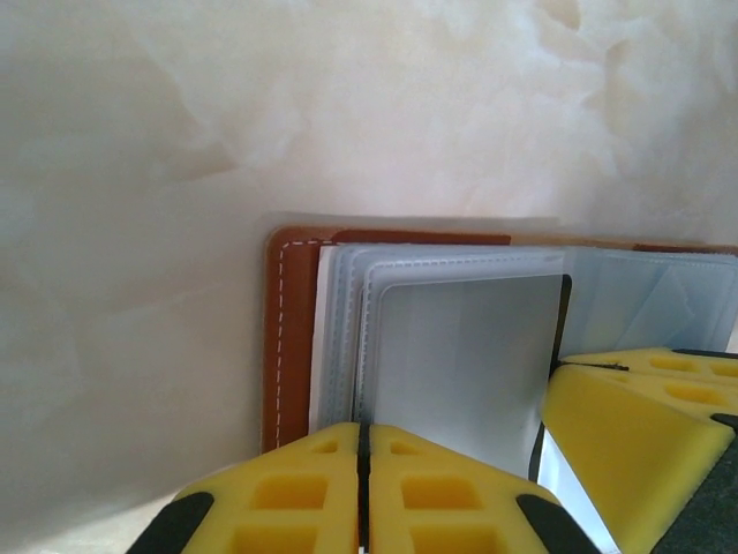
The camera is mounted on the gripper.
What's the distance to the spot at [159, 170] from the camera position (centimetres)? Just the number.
7.5

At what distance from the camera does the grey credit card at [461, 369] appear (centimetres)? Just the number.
11.2

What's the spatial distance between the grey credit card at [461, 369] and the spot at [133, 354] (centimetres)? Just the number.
7.3

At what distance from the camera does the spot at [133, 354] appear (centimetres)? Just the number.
8.0

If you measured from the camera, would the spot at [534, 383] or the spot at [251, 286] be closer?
spot at [251, 286]

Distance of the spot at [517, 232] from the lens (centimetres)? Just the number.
11.2

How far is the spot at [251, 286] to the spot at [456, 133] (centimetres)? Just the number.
5.4

